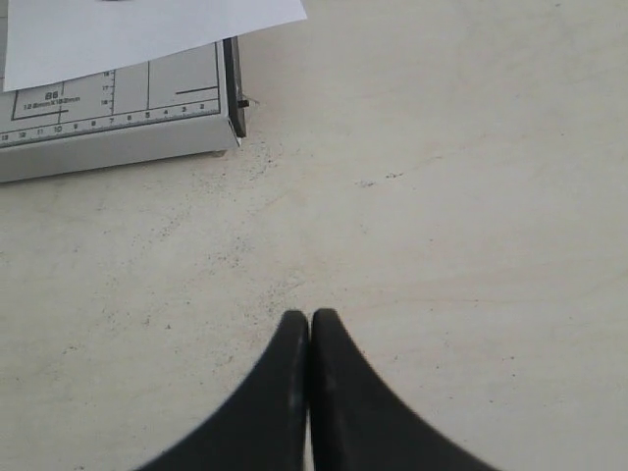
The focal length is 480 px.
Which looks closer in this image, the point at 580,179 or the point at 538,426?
the point at 538,426

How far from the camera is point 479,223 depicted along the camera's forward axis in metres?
0.262

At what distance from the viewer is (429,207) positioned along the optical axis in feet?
0.881

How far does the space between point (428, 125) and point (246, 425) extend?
249 mm

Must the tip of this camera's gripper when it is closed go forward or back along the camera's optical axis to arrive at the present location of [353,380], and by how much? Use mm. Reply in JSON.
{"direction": "back", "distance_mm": 36}

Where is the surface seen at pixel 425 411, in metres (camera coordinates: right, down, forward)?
(0.053, 0.092, 0.227)

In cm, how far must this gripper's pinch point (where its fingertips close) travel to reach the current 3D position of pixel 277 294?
13.9

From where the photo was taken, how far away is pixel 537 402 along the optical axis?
22.3 centimetres

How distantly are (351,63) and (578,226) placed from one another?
6.53 inches

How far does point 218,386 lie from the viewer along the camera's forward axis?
0.242 metres

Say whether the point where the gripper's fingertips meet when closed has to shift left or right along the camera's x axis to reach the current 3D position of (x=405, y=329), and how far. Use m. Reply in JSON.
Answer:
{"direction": "right", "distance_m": 0.047}

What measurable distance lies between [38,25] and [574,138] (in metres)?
0.330

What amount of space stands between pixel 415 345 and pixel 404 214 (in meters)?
0.071

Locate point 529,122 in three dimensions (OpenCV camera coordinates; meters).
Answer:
(0.126, -0.054, 0.284)

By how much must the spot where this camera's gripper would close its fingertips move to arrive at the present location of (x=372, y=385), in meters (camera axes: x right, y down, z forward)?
(0.011, -0.003, -0.038)

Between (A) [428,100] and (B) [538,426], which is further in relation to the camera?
(A) [428,100]

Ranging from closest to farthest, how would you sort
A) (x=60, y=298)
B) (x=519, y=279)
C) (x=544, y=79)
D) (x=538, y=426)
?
(x=538, y=426), (x=519, y=279), (x=60, y=298), (x=544, y=79)

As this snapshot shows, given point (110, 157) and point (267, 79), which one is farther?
point (267, 79)

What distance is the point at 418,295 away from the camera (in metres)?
0.249

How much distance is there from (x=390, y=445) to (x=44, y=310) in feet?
0.848

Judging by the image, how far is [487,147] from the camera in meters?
0.280

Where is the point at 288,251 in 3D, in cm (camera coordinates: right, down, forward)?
(-1.3, 2.0, 26.7)

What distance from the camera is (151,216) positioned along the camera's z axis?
0.285 meters

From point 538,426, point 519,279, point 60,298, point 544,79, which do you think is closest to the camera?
point 538,426

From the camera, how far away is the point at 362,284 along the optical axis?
255mm

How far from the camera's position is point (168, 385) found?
24.5cm

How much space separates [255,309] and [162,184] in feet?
0.324
